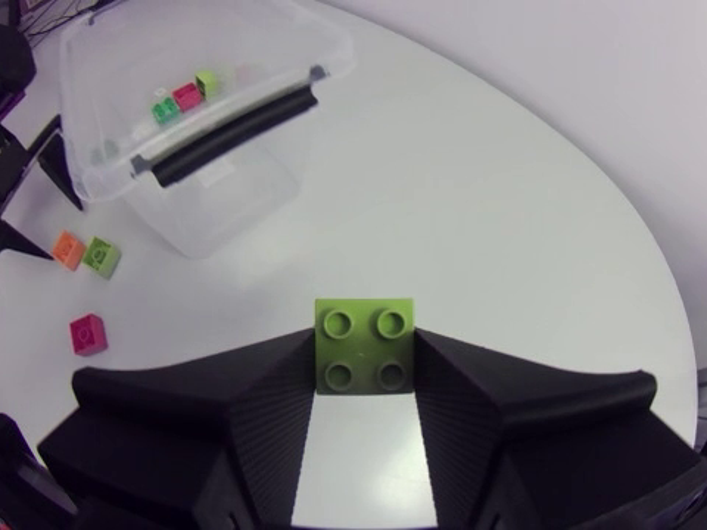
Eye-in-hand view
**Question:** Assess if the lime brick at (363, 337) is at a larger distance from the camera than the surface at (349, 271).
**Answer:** no

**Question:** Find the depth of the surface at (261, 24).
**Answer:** 22.8 cm

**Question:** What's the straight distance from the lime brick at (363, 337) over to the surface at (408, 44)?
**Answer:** 55.4 cm

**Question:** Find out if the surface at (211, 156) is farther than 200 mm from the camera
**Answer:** no

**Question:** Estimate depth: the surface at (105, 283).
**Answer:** 27.3 cm

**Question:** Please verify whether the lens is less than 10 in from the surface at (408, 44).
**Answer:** no

